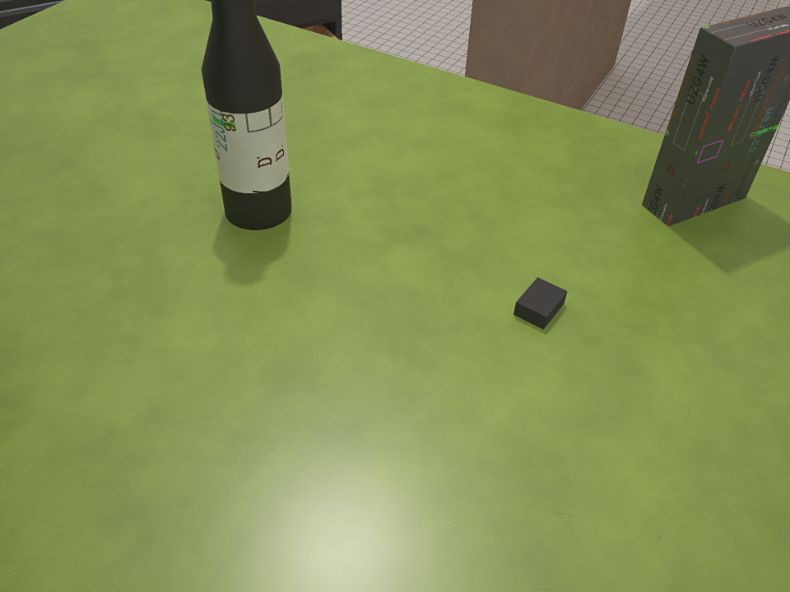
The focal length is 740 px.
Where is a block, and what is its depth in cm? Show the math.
Location: (540, 302)
Edges: (523, 294), (557, 311)
Size in pixels = sqrt((557 - 523)**2 + (311 - 294)**2) = 38 px
True size ~ 3.0 cm
Depth = focal length * true size / size in pixels = 740 * 3.0 / 38 = 58.4 cm
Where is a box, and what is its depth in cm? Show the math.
Location: (722, 117)
Edges: (694, 216), (762, 12)
Size in pixels = sqrt((762 - 694)**2 + (216 - 12)**2) = 215 px
True size ~ 17.7 cm
Depth = focal length * true size / size in pixels = 740 * 17.7 / 215 = 60.9 cm
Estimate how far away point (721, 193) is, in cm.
67.4
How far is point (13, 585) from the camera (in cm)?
41.7
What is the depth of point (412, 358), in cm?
54.6
